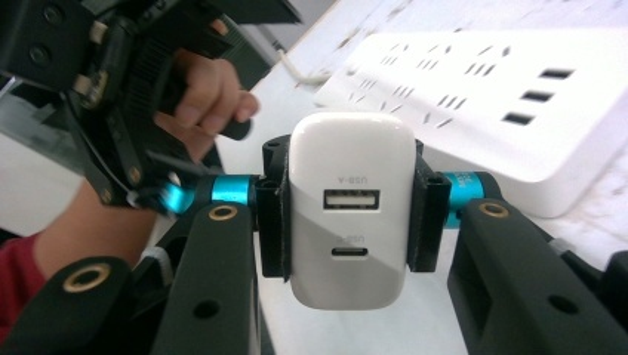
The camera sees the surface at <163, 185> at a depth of 135 millimetres.
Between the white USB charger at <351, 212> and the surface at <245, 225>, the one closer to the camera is the surface at <245, 225>.
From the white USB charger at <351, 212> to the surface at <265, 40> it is 1922 millimetres.
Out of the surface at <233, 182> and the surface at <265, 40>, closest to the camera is the surface at <233, 182>.
